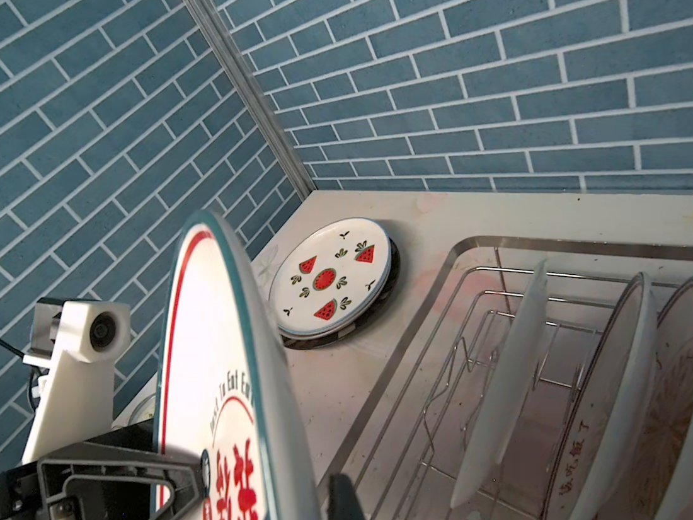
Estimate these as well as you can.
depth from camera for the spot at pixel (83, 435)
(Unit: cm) 23cm
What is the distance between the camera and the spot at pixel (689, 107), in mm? 480mm
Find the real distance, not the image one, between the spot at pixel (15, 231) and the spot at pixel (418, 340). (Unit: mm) 606mm
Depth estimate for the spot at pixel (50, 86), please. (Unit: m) 0.61m
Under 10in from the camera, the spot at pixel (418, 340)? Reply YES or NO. NO
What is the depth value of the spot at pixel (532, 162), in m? 0.63m
